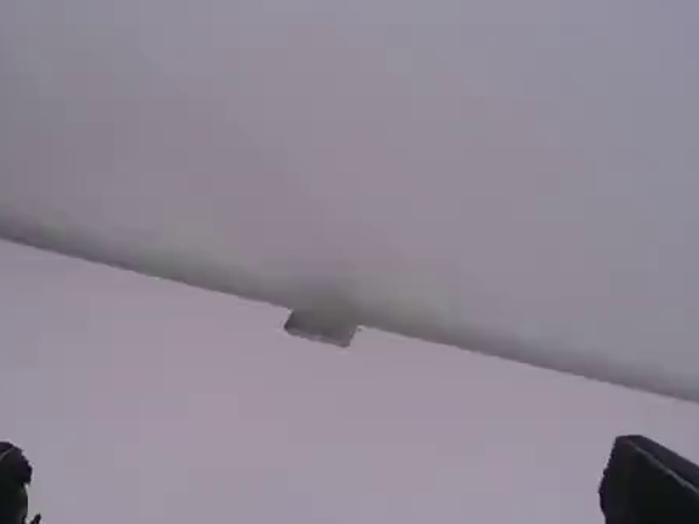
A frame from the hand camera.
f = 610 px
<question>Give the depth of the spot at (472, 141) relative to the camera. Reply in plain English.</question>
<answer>From the lens, the spot at (472, 141) is about 17.9 in away.</answer>
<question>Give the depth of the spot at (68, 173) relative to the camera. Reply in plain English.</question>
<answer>From the lens, the spot at (68, 173) is about 24.1 in away.</answer>
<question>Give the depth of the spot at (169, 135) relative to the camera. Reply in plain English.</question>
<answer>From the lens, the spot at (169, 135) is about 21.3 in away.</answer>
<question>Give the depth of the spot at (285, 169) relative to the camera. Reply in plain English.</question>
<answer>From the lens, the spot at (285, 169) is about 20.6 in away.</answer>
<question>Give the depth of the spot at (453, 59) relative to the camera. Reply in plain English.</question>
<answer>From the lens, the spot at (453, 59) is about 16.7 in away.</answer>
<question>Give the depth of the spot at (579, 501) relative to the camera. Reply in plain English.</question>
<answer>From the lens, the spot at (579, 501) is about 17.3 in away.</answer>
